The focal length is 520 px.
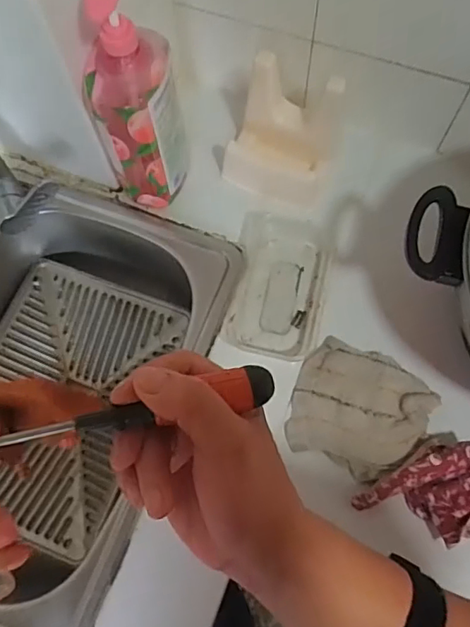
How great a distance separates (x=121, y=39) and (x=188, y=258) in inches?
10.59

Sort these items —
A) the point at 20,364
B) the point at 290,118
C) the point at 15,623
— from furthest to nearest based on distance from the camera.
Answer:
1. the point at 20,364
2. the point at 290,118
3. the point at 15,623

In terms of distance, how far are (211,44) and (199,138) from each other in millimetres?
127

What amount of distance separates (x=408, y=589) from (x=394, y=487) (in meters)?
0.279

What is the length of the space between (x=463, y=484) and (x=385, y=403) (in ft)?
0.381

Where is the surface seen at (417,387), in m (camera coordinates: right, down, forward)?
(0.217, 0.088, 0.613)

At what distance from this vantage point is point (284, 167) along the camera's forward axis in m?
0.702

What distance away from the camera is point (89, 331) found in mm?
790

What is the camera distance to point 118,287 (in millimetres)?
785

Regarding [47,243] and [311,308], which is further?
[47,243]

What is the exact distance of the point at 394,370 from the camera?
60.6 centimetres

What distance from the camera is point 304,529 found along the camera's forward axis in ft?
0.962

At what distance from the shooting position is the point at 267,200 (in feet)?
2.343

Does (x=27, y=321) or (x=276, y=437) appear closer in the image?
(x=276, y=437)

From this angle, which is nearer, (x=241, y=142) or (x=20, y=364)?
(x=241, y=142)

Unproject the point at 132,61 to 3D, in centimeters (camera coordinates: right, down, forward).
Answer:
(-10.6, -26.0, 53.8)

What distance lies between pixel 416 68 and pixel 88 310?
0.549 metres

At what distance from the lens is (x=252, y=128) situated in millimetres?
684

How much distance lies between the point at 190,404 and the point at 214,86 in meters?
0.610

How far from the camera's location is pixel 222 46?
72.5 centimetres

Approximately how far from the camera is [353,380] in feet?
2.003

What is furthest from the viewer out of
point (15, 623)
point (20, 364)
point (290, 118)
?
point (20, 364)

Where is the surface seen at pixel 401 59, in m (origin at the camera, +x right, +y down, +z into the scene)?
(0.197, -0.299, 0.614)
